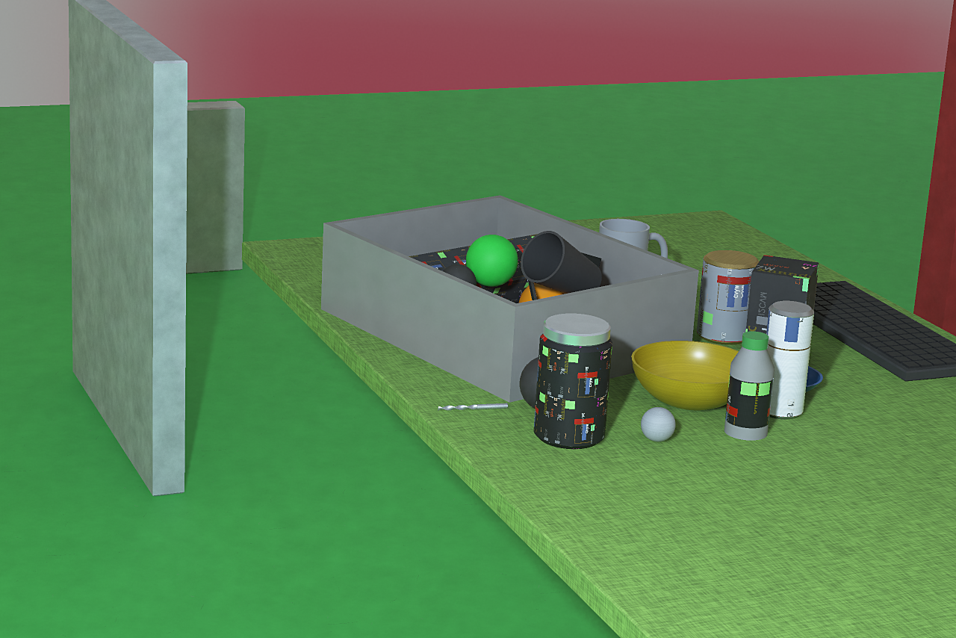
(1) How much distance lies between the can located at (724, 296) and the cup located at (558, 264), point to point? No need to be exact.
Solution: 0.2 meters
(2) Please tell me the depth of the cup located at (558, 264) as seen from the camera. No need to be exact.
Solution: 2.6 meters
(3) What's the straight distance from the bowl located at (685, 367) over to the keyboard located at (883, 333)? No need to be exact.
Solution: 0.3 meters
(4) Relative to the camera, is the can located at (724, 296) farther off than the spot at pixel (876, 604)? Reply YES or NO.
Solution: YES
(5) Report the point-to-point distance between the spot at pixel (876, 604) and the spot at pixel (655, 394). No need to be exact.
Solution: 0.5 meters
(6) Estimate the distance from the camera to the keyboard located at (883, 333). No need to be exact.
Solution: 2.7 meters
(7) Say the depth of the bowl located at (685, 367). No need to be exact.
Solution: 2.5 meters
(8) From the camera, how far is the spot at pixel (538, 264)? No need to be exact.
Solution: 2.5 meters
